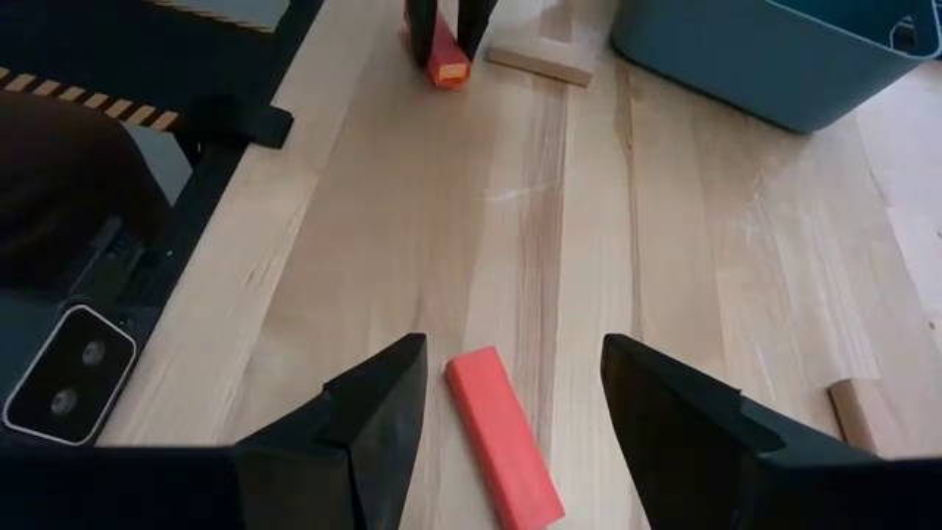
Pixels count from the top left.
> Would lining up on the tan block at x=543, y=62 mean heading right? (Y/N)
Y
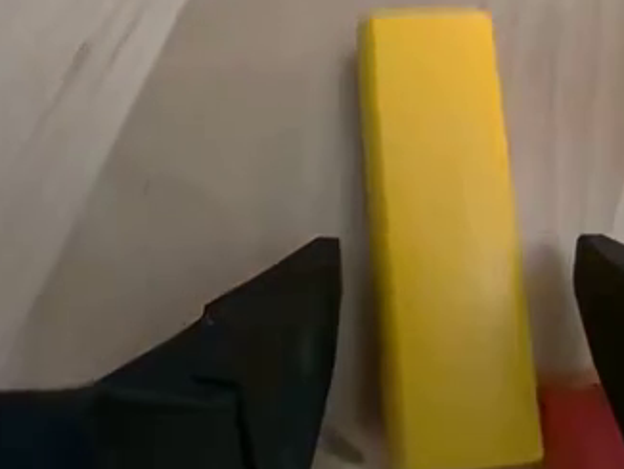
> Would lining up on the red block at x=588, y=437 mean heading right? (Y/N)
Y
